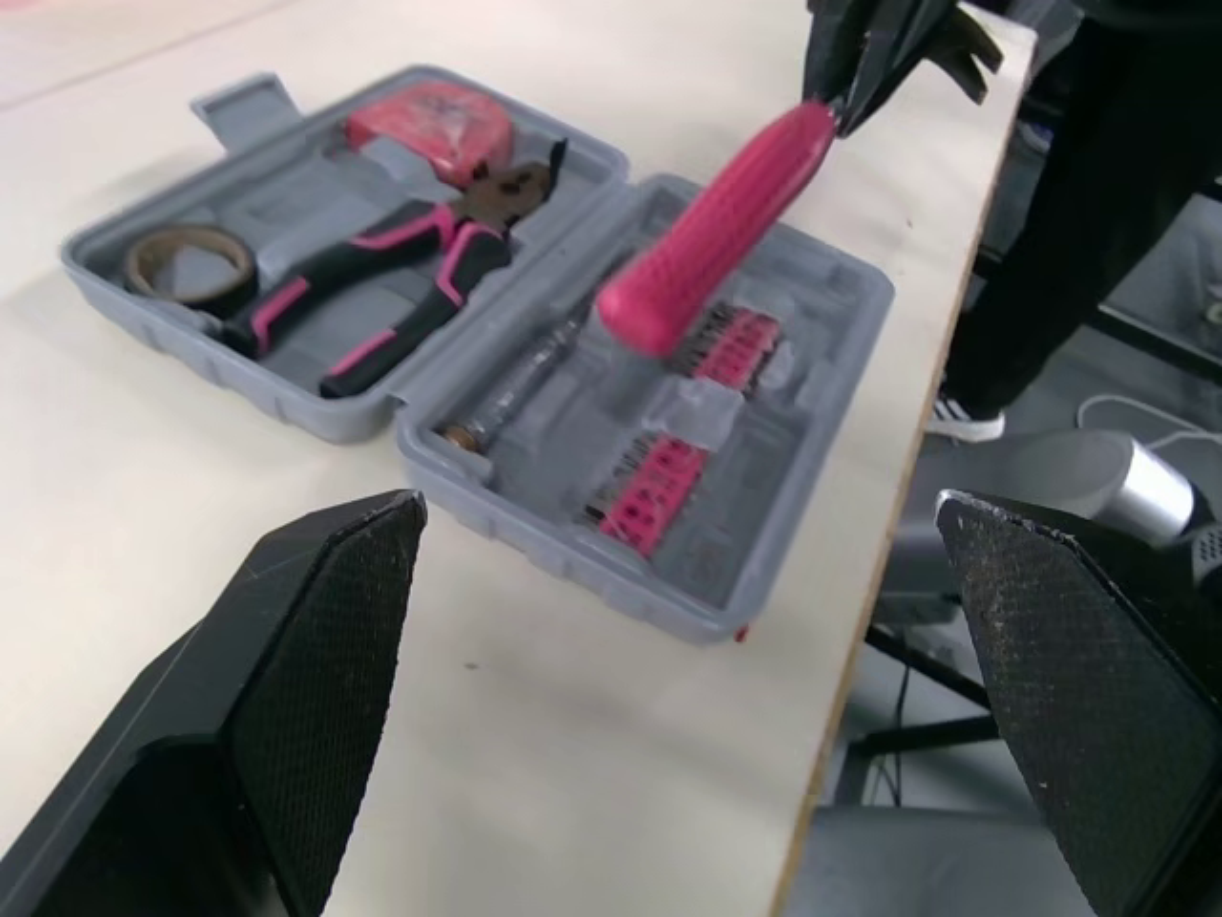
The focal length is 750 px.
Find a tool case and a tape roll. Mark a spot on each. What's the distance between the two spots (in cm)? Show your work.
Tool case: pixel (753, 402), depth ~ 26.9 cm
Tape roll: pixel (155, 249), depth ~ 25.6 cm
Difference across the image ~ 21.4 cm
Depth difference = 26.9 - 25.6 = 1.3 cm
Straight-line distance = sqrt(difference across the image**2 + depth difference**2) = sqrt(21.4**2 + 1.3**2) = 21.4 cm
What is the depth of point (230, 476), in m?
0.216
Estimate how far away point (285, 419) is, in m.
0.230
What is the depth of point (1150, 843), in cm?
6.3
